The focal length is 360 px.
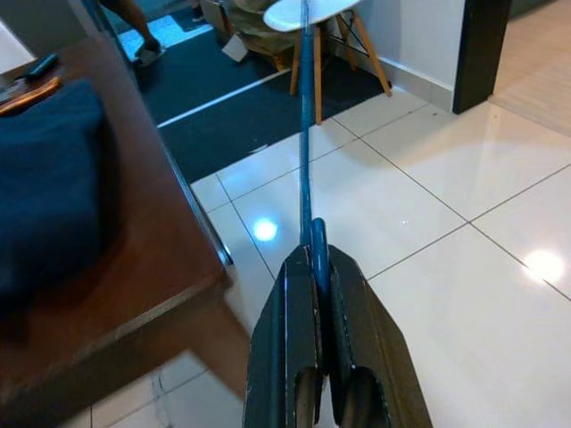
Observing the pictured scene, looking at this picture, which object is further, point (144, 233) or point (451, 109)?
point (451, 109)

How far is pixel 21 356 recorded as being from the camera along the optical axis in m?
0.214

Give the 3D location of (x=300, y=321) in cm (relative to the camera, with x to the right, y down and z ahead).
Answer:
(0.3, 2.2, 7.2)

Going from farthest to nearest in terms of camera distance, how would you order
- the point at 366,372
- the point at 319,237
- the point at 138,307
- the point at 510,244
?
the point at 510,244 > the point at 138,307 > the point at 319,237 > the point at 366,372

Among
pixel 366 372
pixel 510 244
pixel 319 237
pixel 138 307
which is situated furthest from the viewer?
pixel 510 244

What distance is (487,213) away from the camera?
1098mm

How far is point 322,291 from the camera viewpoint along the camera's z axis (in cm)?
8.5

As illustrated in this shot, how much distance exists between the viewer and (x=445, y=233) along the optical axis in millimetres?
1091

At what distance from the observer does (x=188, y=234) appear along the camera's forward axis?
256 millimetres

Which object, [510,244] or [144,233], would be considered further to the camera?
[510,244]

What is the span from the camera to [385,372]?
0.221 ft

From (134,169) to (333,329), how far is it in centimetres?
29.5

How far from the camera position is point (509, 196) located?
3.674ft

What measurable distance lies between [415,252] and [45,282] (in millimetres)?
999

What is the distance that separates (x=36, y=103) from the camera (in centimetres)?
47.3

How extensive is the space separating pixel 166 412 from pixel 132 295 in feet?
2.684

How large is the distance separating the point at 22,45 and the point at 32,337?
1.226 m

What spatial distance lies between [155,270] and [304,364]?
0.196 metres

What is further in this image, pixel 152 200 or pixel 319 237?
pixel 152 200

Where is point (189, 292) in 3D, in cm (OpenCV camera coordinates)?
(-5.8, 5.1, 22.4)

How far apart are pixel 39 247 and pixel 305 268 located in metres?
0.215

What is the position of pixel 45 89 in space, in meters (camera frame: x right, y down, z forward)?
(-0.344, -0.172, 0.520)

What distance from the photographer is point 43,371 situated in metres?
0.206
